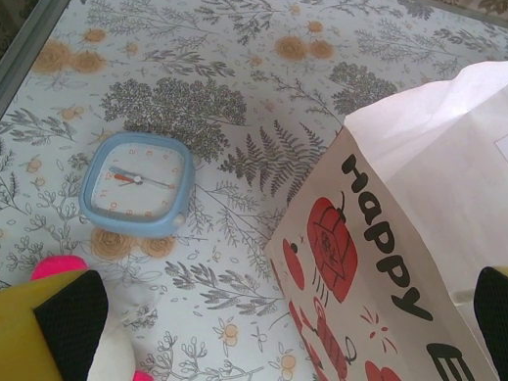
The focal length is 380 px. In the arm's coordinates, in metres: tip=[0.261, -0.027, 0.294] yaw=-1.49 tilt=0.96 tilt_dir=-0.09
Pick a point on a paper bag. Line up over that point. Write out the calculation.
Paper bag: at (449, 179)
Going straight down, the gripper lands at: (218, 331)
Offset right in the picture ≈ 0.111 m
Offset up in the picture ≈ 0.068 m
Picture right, in the arm's axes = (cos(yaw), sin(yaw)) = (cos(-1.49), sin(-1.49)) = (0.081, -0.997)
Picture up, in the arm's axes = (-sin(yaw), cos(yaw)) = (0.997, 0.081)
Move = offset right × picture right + offset up × picture up = 0.111 × (0.081, -0.997) + 0.068 × (0.997, 0.081) = (0.077, -0.105) m
New position = tip + move = (0.261, -0.027) + (0.077, -0.105) = (0.338, -0.132) m
Length of the move = √(0.077² + (-0.105)²) = 0.130 m
Already lined up (within 0.02 m)? 0.130 ≥ 0.02, so no
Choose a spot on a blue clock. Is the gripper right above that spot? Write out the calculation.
Blue clock: at (136, 189)
Going straight down, the gripper lands at: (218, 331)
Offset right in the picture ≈ -0.083 m
Offset up in the picture ≈ 0.115 m
Picture right, in the arm's axes = (cos(yaw), sin(yaw)) = (cos(-1.49), sin(-1.49)) = (0.081, -0.997)
Picture up, in the arm's axes = (-sin(yaw), cos(yaw)) = (0.997, 0.081)
Move = offset right × picture right + offset up × picture up = -0.083 × (0.081, -0.997) + 0.115 × (0.997, 0.081) = (0.108, 0.092) m
New position = tip + move = (0.261, -0.027) + (0.108, 0.092) = (0.369, 0.065) m
Length of the move = √(0.108² + 0.092²) = 0.142 m
Lined up (within 0.02 m)? 0.142 ≥ 0.02, so no
